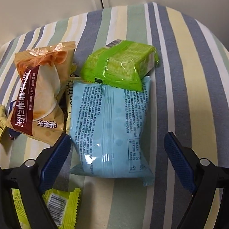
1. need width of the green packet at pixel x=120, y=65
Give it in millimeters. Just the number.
71
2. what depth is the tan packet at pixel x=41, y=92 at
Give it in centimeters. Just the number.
11.1
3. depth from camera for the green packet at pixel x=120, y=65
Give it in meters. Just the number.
0.127
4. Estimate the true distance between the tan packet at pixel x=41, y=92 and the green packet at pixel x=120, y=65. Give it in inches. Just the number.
3.0
